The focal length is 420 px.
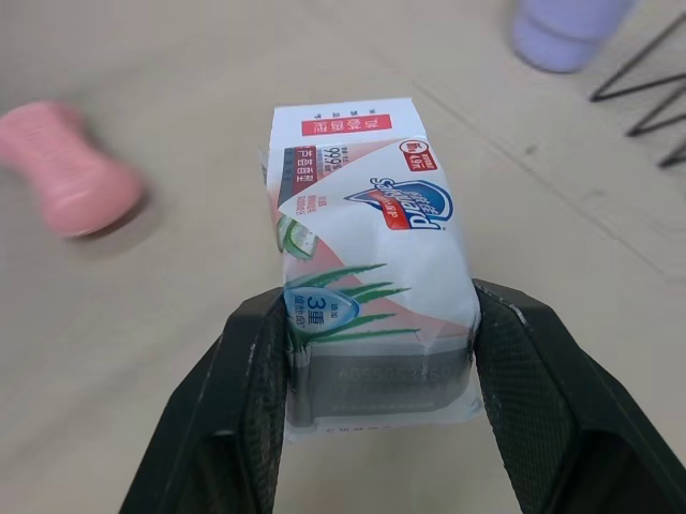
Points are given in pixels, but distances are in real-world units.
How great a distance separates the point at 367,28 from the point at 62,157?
0.722ft

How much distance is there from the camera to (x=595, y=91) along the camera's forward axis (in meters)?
0.278

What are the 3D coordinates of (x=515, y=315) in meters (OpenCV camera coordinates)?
(0.030, 0.010, 0.075)

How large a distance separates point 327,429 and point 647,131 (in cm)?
28.4

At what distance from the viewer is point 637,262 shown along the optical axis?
0.213m

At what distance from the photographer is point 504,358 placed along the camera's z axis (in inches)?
3.08

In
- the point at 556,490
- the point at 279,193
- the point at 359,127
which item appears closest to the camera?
the point at 556,490

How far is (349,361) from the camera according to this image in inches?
3.45

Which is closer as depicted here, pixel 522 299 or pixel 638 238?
pixel 522 299

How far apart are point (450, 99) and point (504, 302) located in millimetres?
224

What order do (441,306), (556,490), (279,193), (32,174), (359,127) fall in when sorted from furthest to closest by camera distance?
1. (32,174)
2. (359,127)
3. (279,193)
4. (441,306)
5. (556,490)

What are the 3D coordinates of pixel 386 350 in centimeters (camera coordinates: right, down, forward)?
(0.9, 1.9, 8.6)

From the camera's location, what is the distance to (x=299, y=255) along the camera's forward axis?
0.304 ft

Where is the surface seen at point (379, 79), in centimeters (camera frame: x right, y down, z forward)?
(2.4, -11.7, 27.7)

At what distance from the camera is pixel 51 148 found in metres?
0.209

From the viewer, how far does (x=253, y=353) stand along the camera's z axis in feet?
0.224

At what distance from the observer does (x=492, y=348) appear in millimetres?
84

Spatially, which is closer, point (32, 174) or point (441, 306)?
point (441, 306)

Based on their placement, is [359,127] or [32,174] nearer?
[359,127]

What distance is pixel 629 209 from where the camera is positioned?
0.758 feet

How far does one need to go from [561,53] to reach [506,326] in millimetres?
301

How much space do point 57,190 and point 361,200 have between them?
6.73 inches

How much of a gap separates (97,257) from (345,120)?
0.452ft
